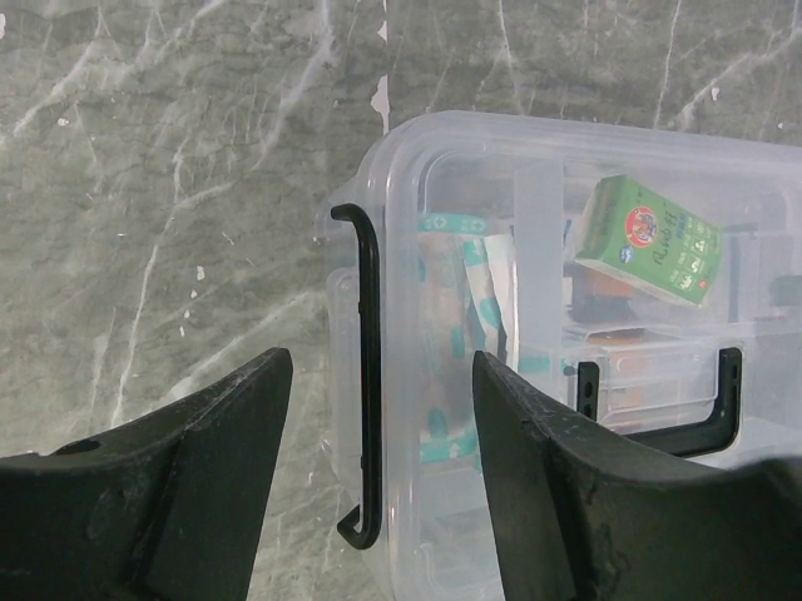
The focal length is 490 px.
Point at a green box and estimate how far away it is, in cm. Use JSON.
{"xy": [639, 238], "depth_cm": 18.1}
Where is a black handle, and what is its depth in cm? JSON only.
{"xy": [369, 531], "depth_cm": 15.2}
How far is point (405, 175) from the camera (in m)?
0.142
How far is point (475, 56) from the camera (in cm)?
29.0
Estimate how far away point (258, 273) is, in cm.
25.6
